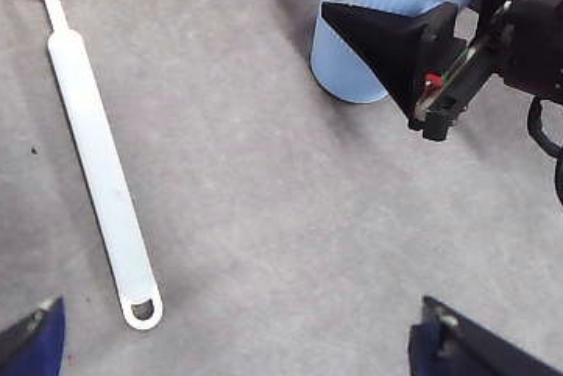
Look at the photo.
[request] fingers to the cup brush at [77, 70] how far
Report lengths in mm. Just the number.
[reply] 285
